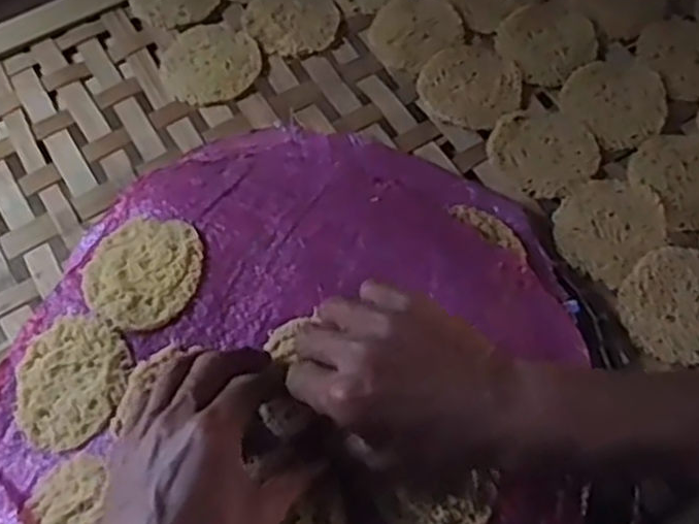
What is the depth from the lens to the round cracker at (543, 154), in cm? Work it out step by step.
Edges: (487, 154), (601, 154)
Real size across the line of sight ≈ 8.7 cm
Apparent size = 601 - 487 = 114 px
Focal length ≈ 800 px
Depth = focal length · real size / apparent size = 800 · 8.7 / 114 = 61.1 cm
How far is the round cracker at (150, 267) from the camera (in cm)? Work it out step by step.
Edges: (82, 274), (202, 274)
Real size across the line of sight ≈ 7.9 cm
Apparent size = 202 - 82 = 120 px
Depth = focal length · real size / apparent size = 800 · 7.9 / 120 = 52.7 cm
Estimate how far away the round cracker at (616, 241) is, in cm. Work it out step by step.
Edges: (569, 263), (651, 189)
Real size across the line of sight ≈ 8.0 cm
Apparent size = √((651 - 569)² + (263 - 189)²) = 110 px
Depth = focal length · real size / apparent size = 800 · 8.0 / 110 = 58.2 cm
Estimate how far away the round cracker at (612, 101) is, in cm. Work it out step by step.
Edges: (558, 106), (667, 106)
Real size across the line of sight ≈ 8.7 cm
Apparent size = 667 - 558 = 109 px
Depth = focal length · real size / apparent size = 800 · 8.7 / 109 = 63.9 cm
